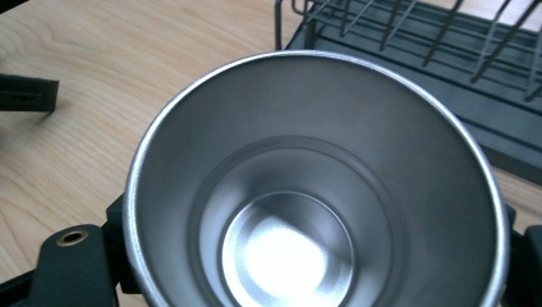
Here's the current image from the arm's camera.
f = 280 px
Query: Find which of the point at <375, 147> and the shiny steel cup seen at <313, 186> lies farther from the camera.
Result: I'd go with the shiny steel cup seen at <313, 186>.
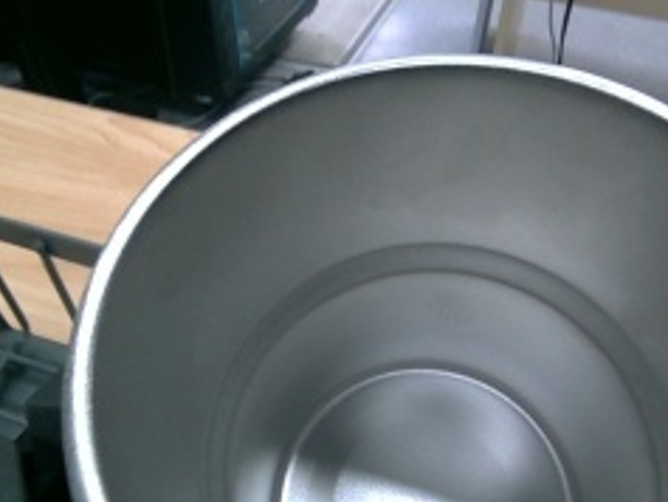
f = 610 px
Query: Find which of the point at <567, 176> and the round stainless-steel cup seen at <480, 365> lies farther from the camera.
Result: I'd go with the round stainless-steel cup seen at <480, 365>.
